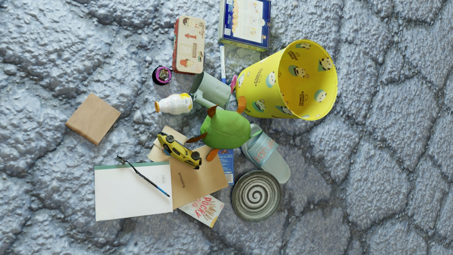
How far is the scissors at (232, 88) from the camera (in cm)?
106.5
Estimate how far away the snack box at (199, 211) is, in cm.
100.5
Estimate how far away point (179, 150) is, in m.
0.917
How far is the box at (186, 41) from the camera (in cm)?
100.6
